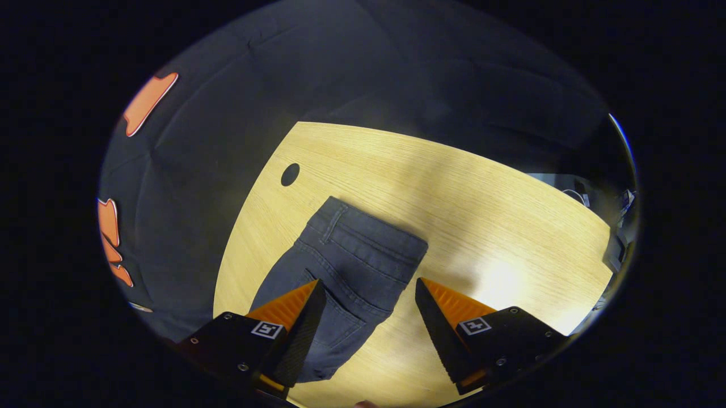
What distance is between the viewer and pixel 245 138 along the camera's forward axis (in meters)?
0.330

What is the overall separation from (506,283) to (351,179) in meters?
0.255

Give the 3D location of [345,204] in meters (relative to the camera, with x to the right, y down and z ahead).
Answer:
(-0.025, -0.006, 0.242)

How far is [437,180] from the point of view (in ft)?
0.679

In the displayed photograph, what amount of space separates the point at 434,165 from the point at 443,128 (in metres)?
0.497

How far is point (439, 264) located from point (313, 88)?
0.523m

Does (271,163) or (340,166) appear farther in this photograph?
(271,163)

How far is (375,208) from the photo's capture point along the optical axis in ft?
0.760

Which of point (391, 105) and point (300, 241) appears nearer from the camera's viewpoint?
point (300, 241)

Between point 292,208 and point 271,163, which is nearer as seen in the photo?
point 292,208

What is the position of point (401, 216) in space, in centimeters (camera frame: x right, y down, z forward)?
(4.4, 1.1, 21.2)

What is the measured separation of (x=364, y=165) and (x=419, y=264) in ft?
0.577

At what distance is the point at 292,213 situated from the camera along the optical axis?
1.002 ft

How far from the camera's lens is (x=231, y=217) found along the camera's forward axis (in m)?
0.411

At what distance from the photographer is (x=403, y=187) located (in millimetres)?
224

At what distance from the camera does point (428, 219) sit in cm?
19.5

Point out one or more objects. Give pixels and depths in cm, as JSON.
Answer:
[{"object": "table", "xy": [499, 226], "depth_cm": 15.3}]

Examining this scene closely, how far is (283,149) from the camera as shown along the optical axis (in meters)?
0.410
